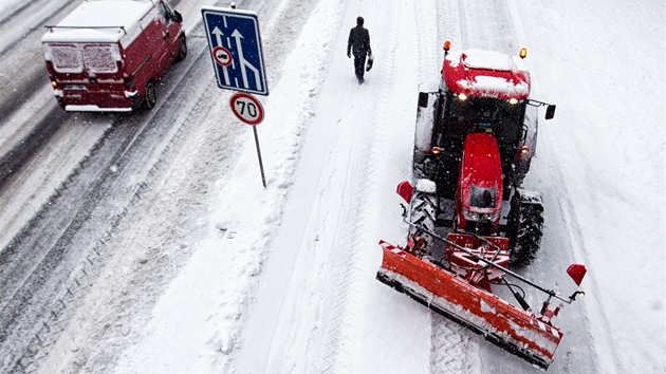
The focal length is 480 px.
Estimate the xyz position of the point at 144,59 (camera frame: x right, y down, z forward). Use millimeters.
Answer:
(-4027, -2719, 10312)

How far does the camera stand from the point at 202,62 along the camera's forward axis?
12.1 metres

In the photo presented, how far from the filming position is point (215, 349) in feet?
20.0

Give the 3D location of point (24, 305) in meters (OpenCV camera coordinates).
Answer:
(-4.29, 1.66, 6.73)

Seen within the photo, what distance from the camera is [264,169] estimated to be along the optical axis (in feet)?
29.0

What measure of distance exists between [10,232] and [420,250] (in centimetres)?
653

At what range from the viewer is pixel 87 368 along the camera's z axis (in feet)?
19.7

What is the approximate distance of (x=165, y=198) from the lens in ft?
27.6

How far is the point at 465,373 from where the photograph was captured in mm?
5926

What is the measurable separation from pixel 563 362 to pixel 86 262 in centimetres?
686

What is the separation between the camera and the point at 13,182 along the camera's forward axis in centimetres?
880

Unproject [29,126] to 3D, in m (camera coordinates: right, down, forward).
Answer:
(-6.39, -1.28, 10.16)

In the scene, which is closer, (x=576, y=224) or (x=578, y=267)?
(x=578, y=267)

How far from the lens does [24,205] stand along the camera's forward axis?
27.2ft

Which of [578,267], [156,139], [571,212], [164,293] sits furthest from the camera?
[156,139]

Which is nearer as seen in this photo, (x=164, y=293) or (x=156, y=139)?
(x=164, y=293)

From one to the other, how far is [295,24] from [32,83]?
6.75 meters

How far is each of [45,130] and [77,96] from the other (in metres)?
1.00

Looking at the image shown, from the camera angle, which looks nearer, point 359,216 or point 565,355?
point 565,355

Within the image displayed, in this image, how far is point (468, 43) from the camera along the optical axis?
41.6 feet

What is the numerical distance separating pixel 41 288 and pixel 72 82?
4.64m

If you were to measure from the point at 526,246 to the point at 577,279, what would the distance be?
1072 mm

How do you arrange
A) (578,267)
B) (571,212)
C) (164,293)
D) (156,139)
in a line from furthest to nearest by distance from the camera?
(156,139)
(571,212)
(164,293)
(578,267)
